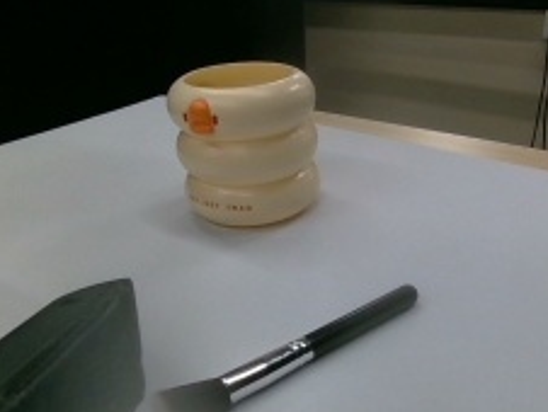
Query: Can the hand, opened 2 in, get around the cup near (246, 144)? Return a boolean.
Result: false
Query: Camera distance of the cup near (246, 144)? Answer in inches. A rough figure will do.
Result: 14
